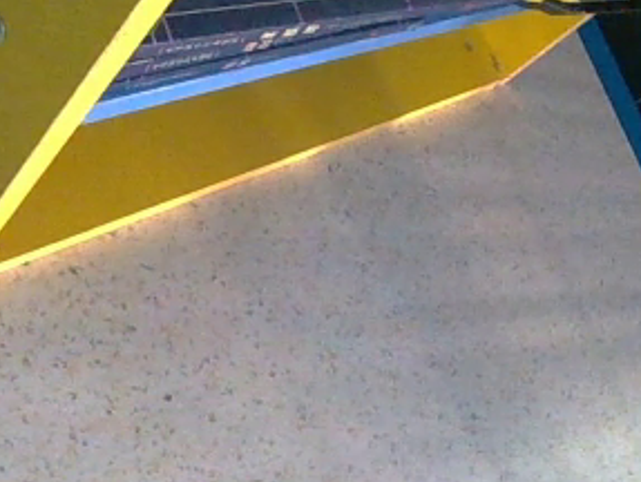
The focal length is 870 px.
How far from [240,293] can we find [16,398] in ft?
0.439

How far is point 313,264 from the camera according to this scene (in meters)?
0.501

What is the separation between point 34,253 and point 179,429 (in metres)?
0.104

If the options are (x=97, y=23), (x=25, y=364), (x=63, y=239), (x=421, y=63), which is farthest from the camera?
(x=421, y=63)

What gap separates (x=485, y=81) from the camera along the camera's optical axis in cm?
69.0

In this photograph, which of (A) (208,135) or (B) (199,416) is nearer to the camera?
(B) (199,416)

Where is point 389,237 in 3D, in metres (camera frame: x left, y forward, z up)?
(-0.044, 0.552, 0.002)

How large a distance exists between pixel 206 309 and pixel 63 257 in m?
0.077

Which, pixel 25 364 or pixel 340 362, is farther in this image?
pixel 340 362

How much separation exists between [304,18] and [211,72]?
0.124 feet

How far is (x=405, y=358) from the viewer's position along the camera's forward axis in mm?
513

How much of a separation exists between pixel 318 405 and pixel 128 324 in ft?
0.364

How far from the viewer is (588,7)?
358mm

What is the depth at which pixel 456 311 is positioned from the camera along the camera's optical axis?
1.836 ft

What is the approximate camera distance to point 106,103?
279 millimetres

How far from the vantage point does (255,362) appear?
1.466 ft

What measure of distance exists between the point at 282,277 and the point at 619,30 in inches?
22.97

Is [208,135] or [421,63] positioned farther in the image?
[421,63]

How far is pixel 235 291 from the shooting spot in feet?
1.508

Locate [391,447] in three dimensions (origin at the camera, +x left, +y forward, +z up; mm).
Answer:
(-39, 476, -112)

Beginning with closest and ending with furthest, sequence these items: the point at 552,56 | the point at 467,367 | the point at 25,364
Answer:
the point at 25,364 → the point at 467,367 → the point at 552,56

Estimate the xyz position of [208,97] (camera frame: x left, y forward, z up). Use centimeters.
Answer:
(6.4, 49.6, 8.3)

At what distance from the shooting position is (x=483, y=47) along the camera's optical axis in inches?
27.89
